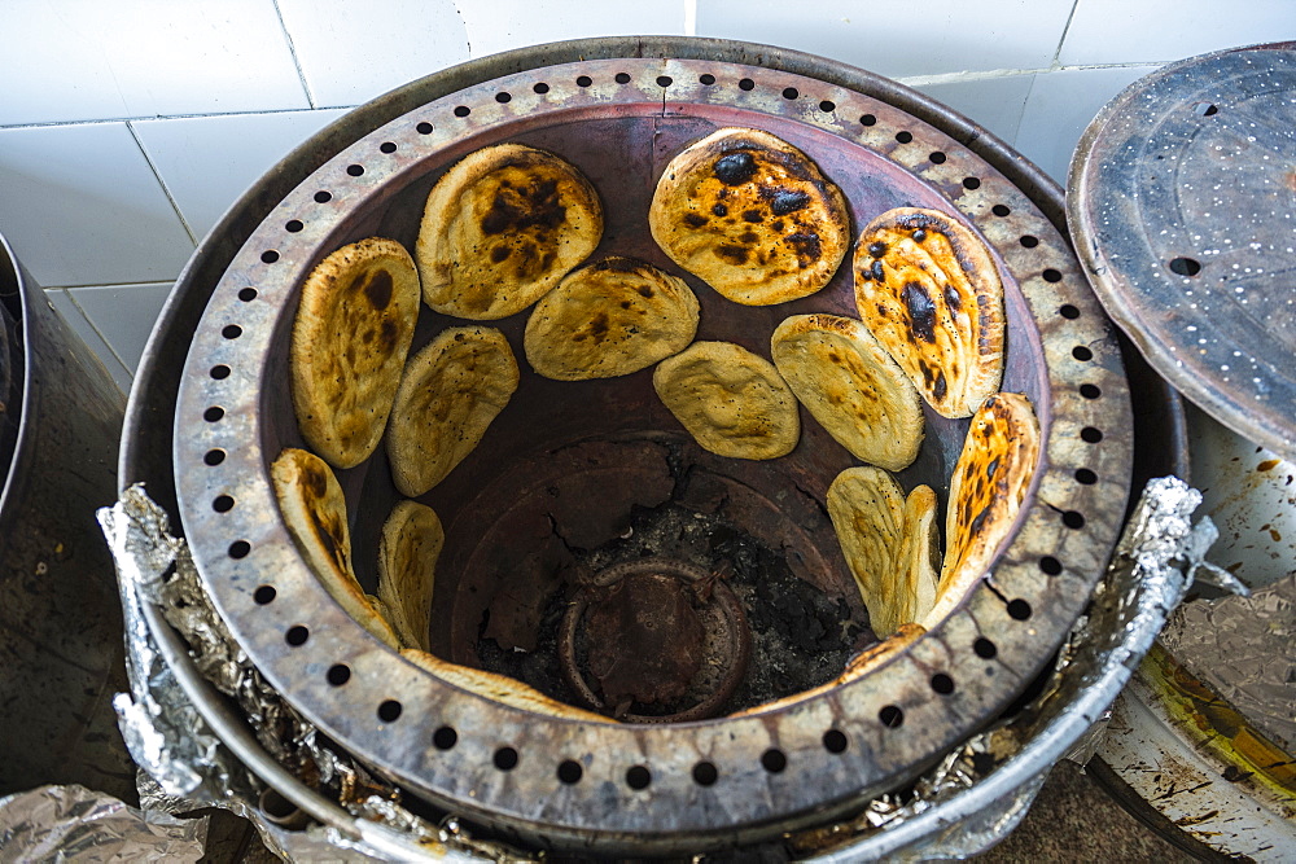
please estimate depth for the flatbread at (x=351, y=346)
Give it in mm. 854mm
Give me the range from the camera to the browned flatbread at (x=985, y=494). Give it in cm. 78.5cm
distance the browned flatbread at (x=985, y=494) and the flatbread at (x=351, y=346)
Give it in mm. 447mm
